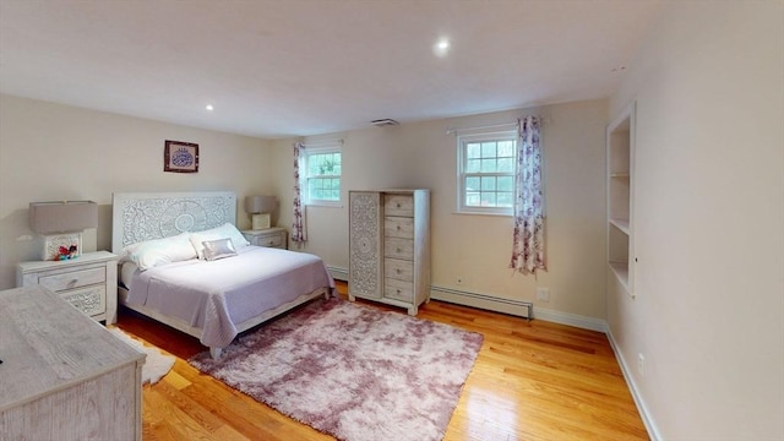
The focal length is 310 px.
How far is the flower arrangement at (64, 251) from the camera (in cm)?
313.7
